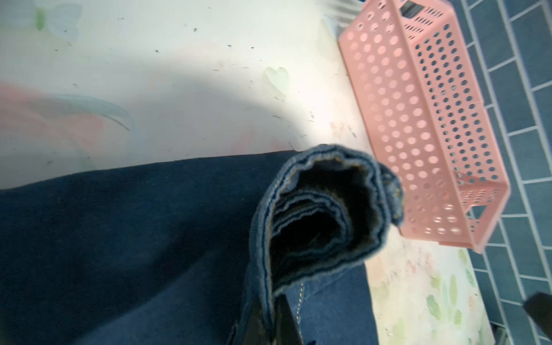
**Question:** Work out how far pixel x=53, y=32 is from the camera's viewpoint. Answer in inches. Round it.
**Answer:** around 5 inches

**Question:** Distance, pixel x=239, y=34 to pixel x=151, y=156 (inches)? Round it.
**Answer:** around 6 inches

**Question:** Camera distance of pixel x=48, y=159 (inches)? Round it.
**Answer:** around 5 inches

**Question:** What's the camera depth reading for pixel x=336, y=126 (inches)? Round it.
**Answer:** around 11 inches

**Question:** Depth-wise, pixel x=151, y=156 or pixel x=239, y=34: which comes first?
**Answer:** pixel x=151, y=156

